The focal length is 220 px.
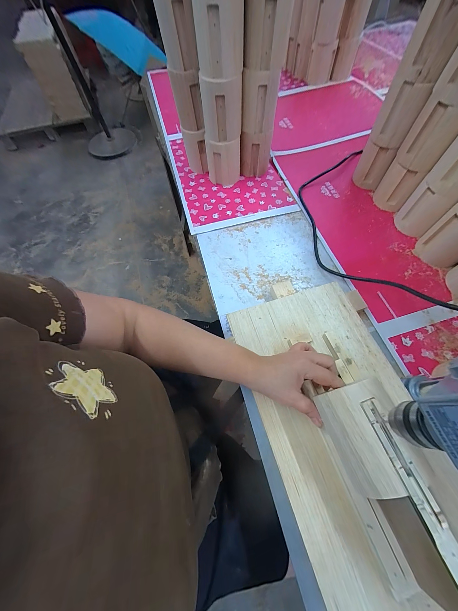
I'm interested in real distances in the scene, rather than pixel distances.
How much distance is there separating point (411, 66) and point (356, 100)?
1.563ft

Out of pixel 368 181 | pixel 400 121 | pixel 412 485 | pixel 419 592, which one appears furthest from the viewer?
pixel 368 181

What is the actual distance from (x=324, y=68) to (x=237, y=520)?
131.1cm

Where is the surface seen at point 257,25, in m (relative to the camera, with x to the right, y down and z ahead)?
(0.051, -0.492, 0.385)

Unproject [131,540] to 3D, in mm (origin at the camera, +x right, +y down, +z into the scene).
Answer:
(-61, 147, 137)

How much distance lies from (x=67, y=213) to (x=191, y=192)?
5.064ft

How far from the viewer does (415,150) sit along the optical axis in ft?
1.339

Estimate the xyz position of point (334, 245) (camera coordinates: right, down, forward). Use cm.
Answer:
(23.2, -13.2, 48.2)

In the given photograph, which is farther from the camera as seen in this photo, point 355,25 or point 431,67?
point 355,25

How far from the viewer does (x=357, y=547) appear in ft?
0.792

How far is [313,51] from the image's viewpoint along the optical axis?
2.545 feet

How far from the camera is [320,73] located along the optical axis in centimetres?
80.3

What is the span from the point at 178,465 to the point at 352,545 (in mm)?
224

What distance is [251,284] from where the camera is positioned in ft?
1.433

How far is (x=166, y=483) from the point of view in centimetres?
17.4

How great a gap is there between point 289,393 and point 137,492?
0.182 m

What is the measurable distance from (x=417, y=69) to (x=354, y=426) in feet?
1.850

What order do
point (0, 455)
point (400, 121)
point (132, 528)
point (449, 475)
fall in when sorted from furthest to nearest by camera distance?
point (400, 121) > point (449, 475) > point (132, 528) > point (0, 455)

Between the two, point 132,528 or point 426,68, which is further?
point 426,68

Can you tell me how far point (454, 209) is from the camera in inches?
15.05

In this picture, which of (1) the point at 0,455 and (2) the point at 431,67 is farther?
(2) the point at 431,67

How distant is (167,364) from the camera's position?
0.935 feet

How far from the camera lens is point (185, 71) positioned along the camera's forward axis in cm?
42.6
